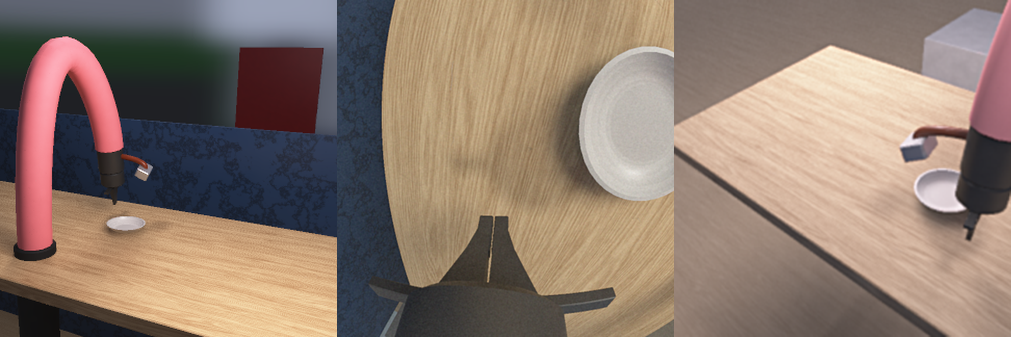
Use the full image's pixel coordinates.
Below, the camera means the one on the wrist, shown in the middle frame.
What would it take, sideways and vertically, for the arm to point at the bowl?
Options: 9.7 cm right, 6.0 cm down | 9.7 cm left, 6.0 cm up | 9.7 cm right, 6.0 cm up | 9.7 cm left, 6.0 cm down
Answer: 9.7 cm right, 6.0 cm up
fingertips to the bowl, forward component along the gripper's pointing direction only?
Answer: 1.7 cm
